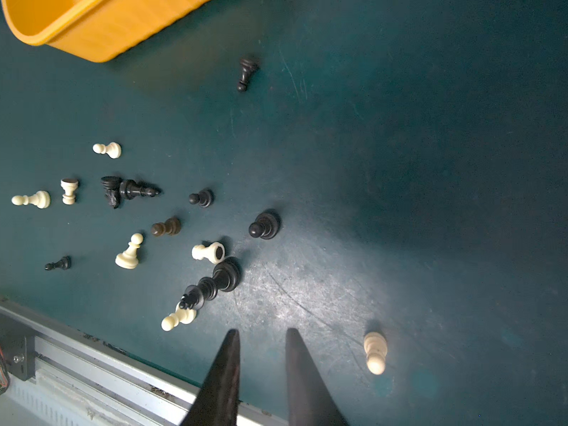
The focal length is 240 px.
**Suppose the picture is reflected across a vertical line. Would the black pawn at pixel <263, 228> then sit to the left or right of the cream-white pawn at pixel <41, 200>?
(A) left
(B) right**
(A)

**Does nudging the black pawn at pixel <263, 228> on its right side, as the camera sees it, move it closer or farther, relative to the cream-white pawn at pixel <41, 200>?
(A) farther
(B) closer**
(B)

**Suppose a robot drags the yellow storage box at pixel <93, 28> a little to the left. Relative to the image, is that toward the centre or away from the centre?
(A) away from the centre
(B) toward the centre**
(A)

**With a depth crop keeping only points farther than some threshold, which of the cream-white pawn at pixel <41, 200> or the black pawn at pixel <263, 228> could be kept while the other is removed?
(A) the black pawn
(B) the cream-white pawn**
(B)

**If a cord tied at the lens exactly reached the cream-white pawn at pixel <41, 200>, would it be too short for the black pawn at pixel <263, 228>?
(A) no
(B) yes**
(A)

